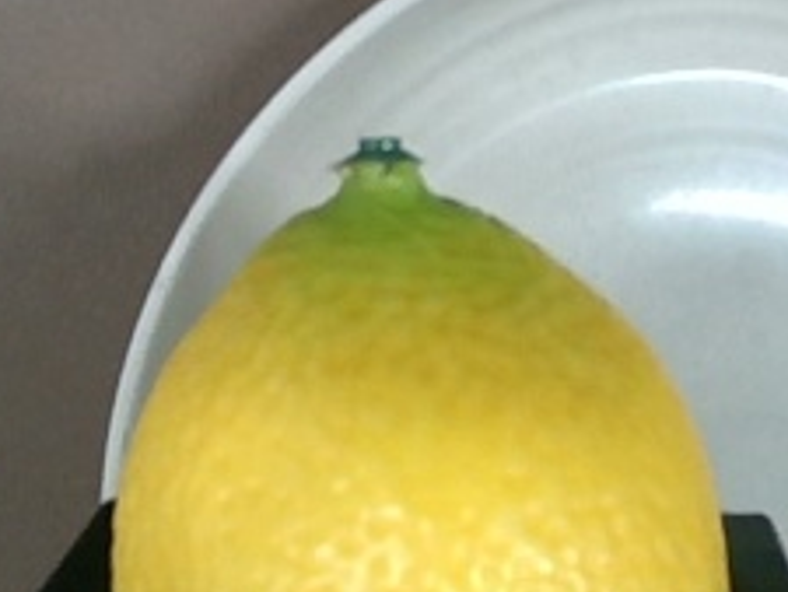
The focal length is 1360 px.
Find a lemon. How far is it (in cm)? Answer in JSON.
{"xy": [422, 572], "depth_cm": 10.9}
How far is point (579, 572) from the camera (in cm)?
11.3
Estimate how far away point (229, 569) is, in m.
0.113
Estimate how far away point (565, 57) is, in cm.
21.8
